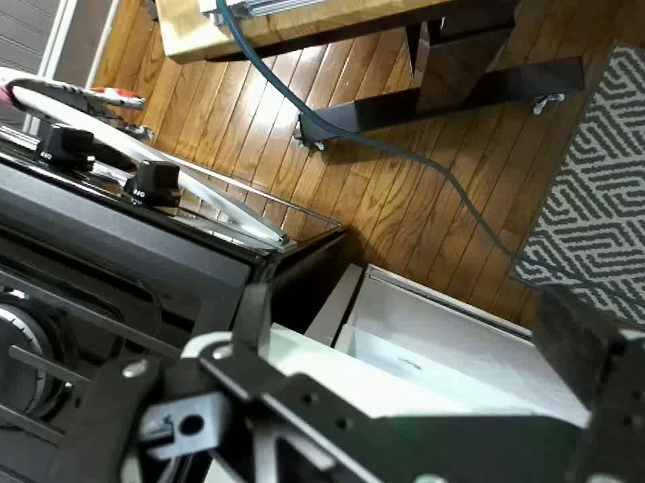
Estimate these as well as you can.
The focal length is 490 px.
> Who's farther from the camera here, the spot at pixel (335, 82) or the black stove at (99, 228)?
the spot at pixel (335, 82)
> what is distance of the spot at pixel (136, 31) to the camera
No need to be exact.
135 cm
> Which one's nearer, the spot at pixel (589, 140) or the spot at pixel (80, 441)?
the spot at pixel (80, 441)
> The spot at pixel (408, 397) is less than 20 cm from camera, true?
no
